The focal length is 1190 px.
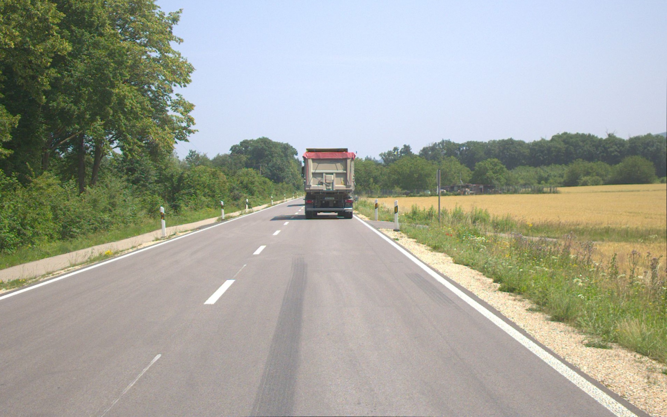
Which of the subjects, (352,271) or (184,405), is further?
(352,271)

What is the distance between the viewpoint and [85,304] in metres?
16.4

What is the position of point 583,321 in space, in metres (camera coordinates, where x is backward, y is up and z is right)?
(-14.34, -1.40, 3.04)

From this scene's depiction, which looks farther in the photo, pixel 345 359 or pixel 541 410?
pixel 345 359

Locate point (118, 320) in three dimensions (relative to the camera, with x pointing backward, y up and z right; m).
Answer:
(-14.09, -1.37, -2.52)

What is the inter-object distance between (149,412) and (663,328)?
258 inches

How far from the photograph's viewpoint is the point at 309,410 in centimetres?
829

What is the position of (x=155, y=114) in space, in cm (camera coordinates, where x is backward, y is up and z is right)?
(-6692, 500, -986)

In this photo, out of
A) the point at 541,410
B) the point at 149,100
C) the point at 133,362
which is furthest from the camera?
the point at 149,100

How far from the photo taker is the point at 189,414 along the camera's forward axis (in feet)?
26.7

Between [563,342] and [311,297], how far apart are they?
496 cm

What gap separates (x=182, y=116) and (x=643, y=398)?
229 ft

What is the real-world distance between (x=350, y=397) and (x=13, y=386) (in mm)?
2735

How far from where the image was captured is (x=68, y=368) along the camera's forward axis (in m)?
10.4

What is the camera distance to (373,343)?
38.6 feet

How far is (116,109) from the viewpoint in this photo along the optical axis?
55274 millimetres

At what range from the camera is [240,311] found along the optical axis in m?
14.7

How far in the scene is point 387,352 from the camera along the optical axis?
11.2 m

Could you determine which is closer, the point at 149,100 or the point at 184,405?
the point at 184,405

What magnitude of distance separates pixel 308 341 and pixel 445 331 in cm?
173

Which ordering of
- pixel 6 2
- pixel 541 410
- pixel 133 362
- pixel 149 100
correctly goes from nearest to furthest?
pixel 541 410 → pixel 133 362 → pixel 6 2 → pixel 149 100

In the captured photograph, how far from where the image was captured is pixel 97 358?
10.9 meters

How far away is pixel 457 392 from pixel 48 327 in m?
6.38
